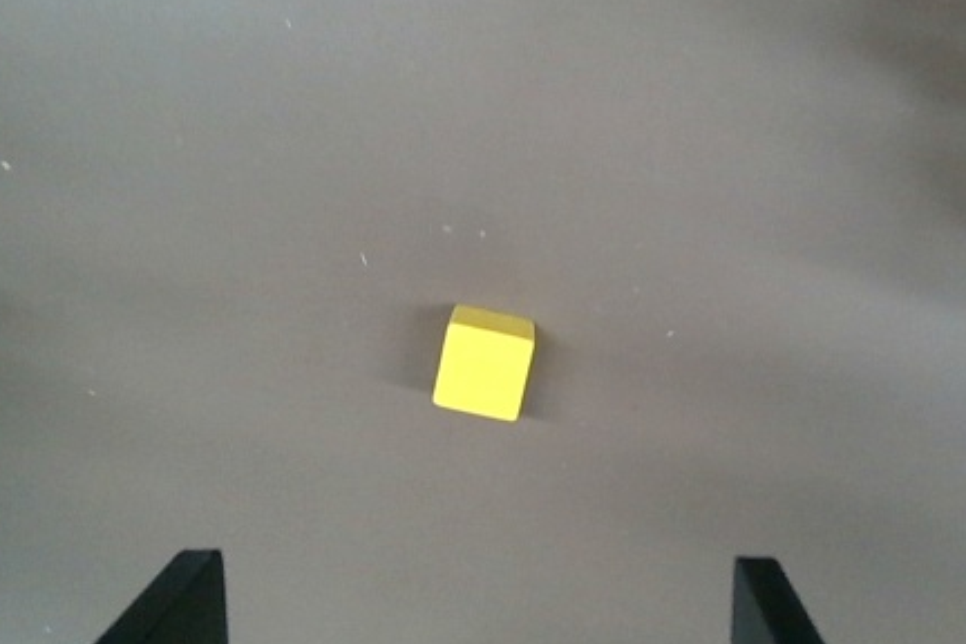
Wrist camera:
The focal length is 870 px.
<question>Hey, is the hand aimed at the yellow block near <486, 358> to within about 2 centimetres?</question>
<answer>no</answer>
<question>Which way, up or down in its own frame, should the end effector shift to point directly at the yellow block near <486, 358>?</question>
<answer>Go down.</answer>
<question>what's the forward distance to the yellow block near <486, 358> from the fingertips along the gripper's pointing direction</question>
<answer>32.4 centimetres ahead.</answer>
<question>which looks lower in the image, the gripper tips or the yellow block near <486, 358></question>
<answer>The gripper tips are lower in the image.</answer>
